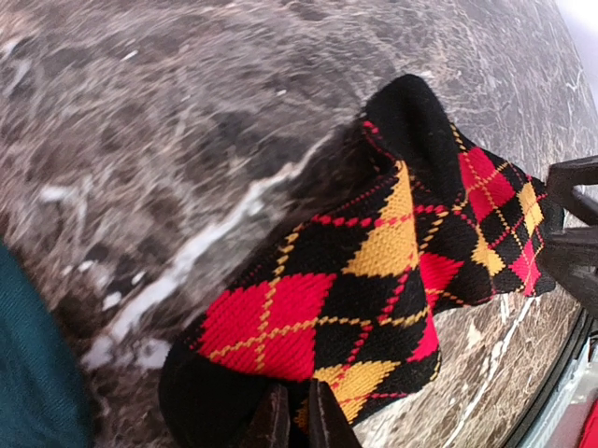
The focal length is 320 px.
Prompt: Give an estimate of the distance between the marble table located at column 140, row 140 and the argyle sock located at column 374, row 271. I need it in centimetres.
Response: About 7.6 cm.

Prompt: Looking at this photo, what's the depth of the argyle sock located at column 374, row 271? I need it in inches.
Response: About 3.5 in.

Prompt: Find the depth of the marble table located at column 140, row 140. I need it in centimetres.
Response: About 8.1 cm.

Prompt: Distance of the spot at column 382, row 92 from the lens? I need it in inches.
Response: About 4.6 in.

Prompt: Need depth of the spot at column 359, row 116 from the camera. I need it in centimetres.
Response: About 11.3 cm.

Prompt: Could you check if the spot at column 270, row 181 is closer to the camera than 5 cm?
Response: No.

